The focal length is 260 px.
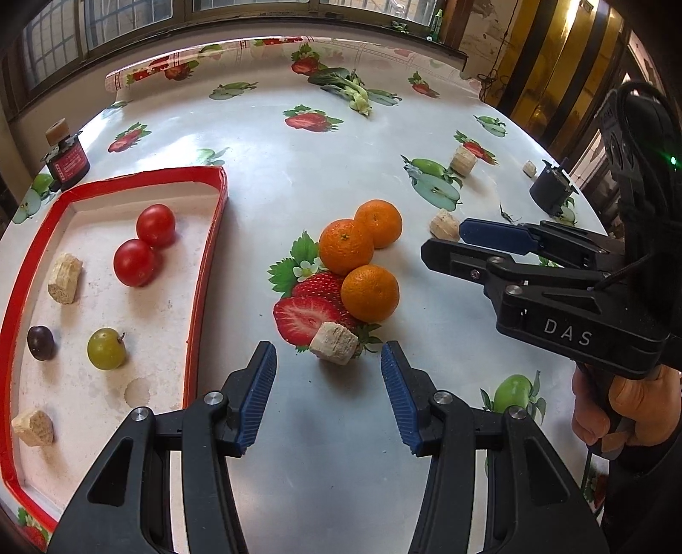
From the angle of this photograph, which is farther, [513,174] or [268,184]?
[513,174]

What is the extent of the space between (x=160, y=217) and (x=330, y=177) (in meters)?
0.152

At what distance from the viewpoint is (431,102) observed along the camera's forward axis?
419 mm

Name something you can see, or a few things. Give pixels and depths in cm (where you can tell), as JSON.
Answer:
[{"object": "dark grape", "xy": [41, 342]}, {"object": "table", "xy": [298, 179], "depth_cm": 22.6}, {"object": "green grape", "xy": [106, 347], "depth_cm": 10.9}, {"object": "red tray", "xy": [209, 255], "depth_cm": 15.0}]

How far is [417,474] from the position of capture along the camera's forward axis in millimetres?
117

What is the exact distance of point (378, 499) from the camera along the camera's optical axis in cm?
10.8

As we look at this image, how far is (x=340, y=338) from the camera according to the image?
132 mm

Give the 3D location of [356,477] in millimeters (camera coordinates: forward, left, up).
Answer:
(115, -16, -109)

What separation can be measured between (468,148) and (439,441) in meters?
0.412

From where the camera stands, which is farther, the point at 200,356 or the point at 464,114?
the point at 464,114

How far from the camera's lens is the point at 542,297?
0.071m

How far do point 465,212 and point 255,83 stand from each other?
0.416 metres

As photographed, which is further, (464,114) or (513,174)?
(464,114)

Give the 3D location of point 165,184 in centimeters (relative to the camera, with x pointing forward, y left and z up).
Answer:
(18.4, 13.9, 8.2)

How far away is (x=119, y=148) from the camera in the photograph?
241mm

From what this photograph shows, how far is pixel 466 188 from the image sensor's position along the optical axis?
0.263 meters

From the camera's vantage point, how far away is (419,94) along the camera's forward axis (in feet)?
1.423

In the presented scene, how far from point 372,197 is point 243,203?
4.44 inches
